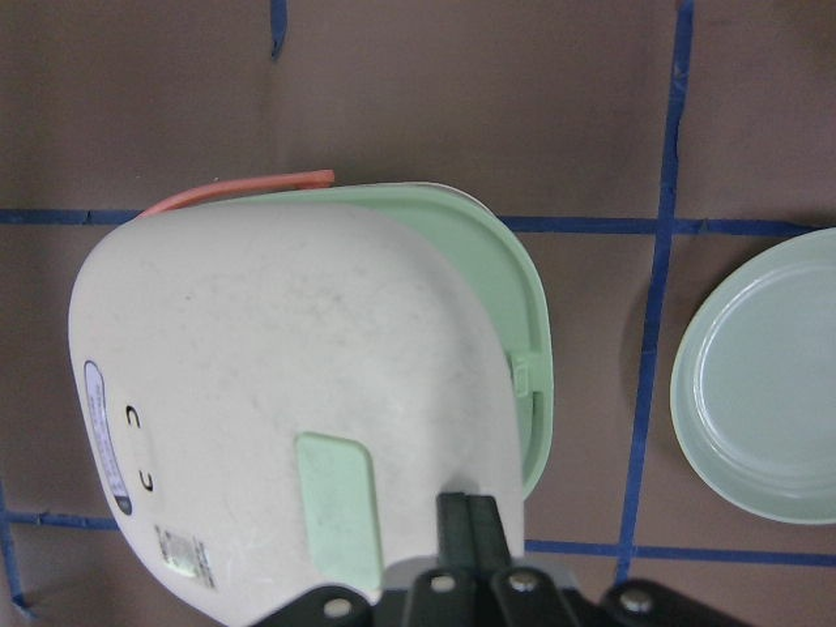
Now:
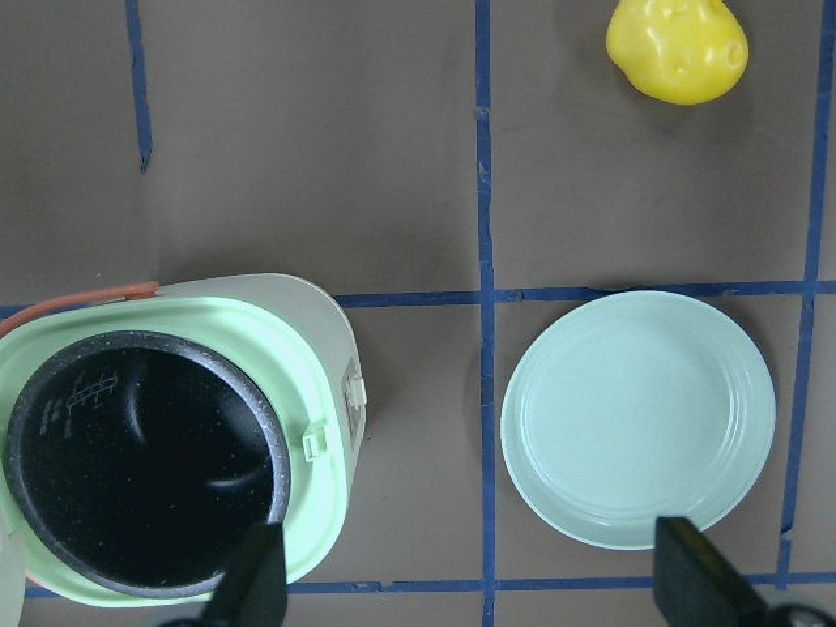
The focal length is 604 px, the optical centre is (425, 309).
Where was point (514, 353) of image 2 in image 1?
[689, 294]
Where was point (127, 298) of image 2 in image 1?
[298, 187]
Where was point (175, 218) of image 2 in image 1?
[308, 116]
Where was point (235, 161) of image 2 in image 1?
[383, 49]
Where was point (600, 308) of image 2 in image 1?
[804, 247]
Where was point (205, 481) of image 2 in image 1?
hidden
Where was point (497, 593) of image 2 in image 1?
[633, 560]
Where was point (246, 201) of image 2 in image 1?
[391, 99]
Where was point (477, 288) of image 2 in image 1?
[653, 215]
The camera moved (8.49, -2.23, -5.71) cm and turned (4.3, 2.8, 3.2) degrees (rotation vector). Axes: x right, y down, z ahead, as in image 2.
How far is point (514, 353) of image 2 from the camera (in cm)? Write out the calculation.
Same point in image 1: (689, 294)
Lens distortion: small
Corrected for the turn = (689, 294) rotated by (-4.3, -2.8, -3.2) degrees = (655, 326)
Shift in x = 655 - 514 = 141 px
Pixels from centre = 655 - 425 = 230 px
Depth = (focal length · move right - pixels from centre · move ahead) / shift = (604 · 8.49 - 230 · (-5.71)) / 141 = (5127.96 - (-1313.3)) / 141 = 6441.26 / 141 = 45.7 cm
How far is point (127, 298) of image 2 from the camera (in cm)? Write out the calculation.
Same point in image 1: (298, 187)
Lens distortion: small
Corrected for the turn = (298, 187) rotated by (-4.3, -2.8, -3.2) degrees = (263, 240)
Shift in x = 263 - 127 = 136 px
Pixels from centre = 263 - 425 = -162 px
Depth = (focal length · move right - pixels from centre · move ahead) / shift = (604 · 8.49 - (-162) · (-5.71)) / 136 = (5127.96 - 925.02) / 136 = 4202.94 / 136 = 30.9 cm
